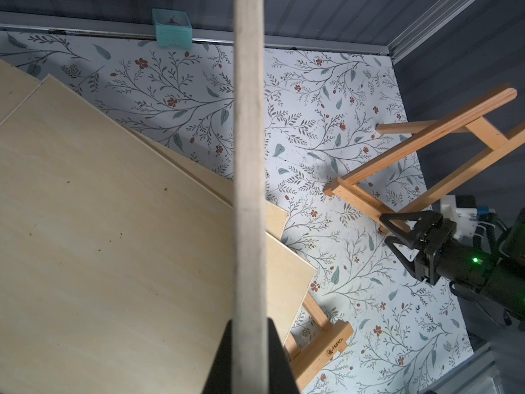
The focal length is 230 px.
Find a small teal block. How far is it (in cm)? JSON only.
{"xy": [173, 26], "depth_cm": 38.3}
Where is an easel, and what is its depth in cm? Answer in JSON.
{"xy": [467, 120], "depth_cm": 30.2}
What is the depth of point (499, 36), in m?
0.456
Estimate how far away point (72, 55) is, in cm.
35.3
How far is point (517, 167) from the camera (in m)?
0.461
